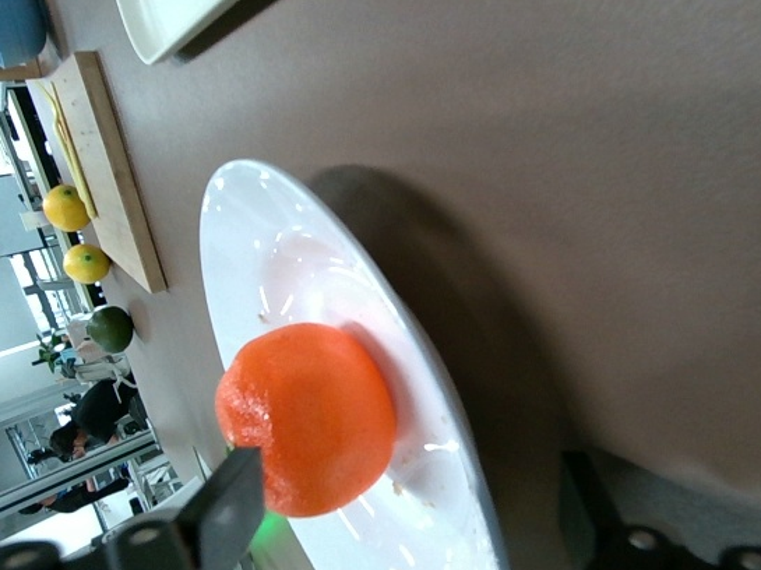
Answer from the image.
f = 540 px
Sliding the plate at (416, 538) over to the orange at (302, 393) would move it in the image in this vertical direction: up.
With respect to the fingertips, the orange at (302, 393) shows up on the left side of the frame.
